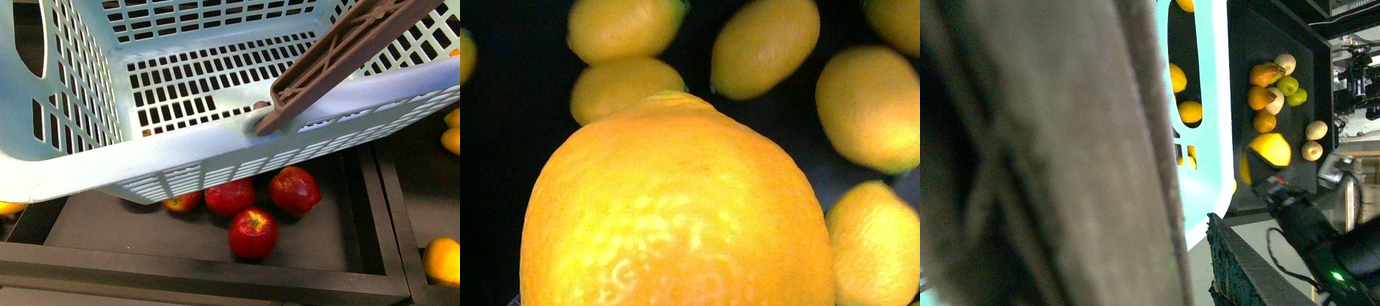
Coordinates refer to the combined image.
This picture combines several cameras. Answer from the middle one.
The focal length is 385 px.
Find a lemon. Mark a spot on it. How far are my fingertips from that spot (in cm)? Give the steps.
Where the fingertips would meet: at (665, 292), depth: about 10.0 cm
Lemon: at (680, 271), depth: about 5.9 cm
Ahead = object depth - fingertip depth = 5.9 - 10.0 = -4.1 cm
Right of the fingertips: about -0.1 cm
Down from the fingertips: about -1.3 cm
Total distance = sqrt(ahead^2 + right^2 + down^2) = sqrt((-4.1)^2 + (-0.1)^2 + (-1.3)^2) = 4.3 cm
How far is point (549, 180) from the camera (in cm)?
7.1
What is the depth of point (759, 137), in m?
0.073
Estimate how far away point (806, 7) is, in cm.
23.7
